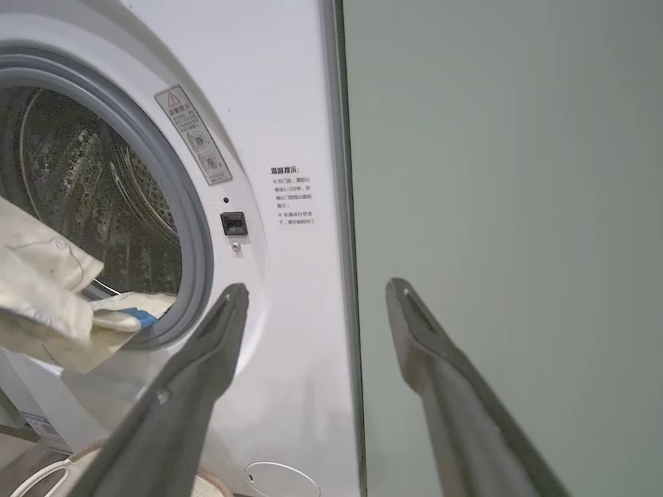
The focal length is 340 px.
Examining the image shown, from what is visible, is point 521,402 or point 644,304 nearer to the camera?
point 644,304

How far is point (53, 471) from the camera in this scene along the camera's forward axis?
0.442 m

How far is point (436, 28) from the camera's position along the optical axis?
7.78 inches

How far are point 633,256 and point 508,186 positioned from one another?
0.350ft

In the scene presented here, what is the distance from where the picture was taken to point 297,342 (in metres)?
0.333

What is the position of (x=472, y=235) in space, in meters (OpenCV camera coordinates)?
(0.103, -0.010, 0.252)

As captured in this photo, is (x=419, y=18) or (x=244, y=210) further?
(x=244, y=210)

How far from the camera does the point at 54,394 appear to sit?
48.1 cm

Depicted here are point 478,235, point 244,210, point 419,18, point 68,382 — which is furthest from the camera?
point 68,382

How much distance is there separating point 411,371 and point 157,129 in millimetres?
289

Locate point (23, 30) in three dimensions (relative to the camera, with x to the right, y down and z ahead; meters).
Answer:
(-0.253, -0.180, 0.252)

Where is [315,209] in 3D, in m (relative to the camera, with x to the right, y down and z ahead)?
(-0.013, -0.030, 0.263)

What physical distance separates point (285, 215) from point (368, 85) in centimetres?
11.2

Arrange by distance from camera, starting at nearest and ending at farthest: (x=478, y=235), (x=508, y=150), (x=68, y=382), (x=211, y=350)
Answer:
(x=211, y=350)
(x=508, y=150)
(x=478, y=235)
(x=68, y=382)

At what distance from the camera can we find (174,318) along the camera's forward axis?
37.6cm

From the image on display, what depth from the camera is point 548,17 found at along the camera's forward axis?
0.187 meters

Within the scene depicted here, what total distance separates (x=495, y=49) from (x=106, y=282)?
1.787ft

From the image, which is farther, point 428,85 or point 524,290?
point 524,290

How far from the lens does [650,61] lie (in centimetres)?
18.9

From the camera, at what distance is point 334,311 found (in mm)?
307

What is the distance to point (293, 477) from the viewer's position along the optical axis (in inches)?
17.82

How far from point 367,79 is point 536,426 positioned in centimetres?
35.4

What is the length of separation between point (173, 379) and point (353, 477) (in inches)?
17.88
